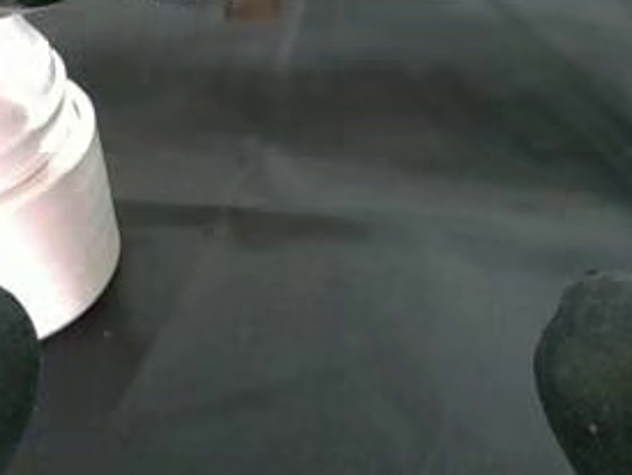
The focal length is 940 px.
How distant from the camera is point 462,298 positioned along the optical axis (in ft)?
0.614

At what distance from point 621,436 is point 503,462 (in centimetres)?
7.5

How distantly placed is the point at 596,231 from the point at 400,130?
0.052 metres

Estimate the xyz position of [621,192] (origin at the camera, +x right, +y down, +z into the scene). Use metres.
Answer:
(0.064, -0.010, 0.208)

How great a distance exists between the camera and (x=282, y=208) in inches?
8.26

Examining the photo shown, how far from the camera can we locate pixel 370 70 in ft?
0.805

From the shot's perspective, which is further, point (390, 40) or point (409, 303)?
point (390, 40)

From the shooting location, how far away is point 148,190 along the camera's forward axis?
21.8 centimetres

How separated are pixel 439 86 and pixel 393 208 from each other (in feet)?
0.152

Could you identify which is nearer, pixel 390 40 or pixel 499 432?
pixel 499 432

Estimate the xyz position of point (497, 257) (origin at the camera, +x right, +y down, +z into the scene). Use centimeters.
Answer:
(3.6, 0.4, 19.5)

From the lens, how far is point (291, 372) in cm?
17.6

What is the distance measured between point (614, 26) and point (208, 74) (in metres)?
0.106

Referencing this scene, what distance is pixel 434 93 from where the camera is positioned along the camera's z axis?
236 mm

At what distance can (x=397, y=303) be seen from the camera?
0.188 metres

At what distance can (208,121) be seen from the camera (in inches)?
9.27

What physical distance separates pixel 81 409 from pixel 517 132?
0.388 ft

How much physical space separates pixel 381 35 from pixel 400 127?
40 millimetres

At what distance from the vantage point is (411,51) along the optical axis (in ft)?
0.820

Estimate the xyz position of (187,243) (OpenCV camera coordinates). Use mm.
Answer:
(-28, 1, 204)
